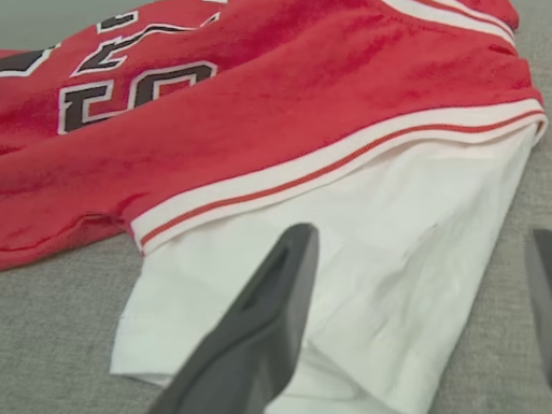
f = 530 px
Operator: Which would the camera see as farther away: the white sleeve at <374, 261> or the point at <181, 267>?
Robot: The point at <181, 267>
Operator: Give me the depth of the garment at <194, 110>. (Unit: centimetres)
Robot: 22.8 centimeters
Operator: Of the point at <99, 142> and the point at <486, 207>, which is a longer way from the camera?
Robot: The point at <99, 142>
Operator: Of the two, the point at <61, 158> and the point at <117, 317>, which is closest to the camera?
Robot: The point at <117, 317>
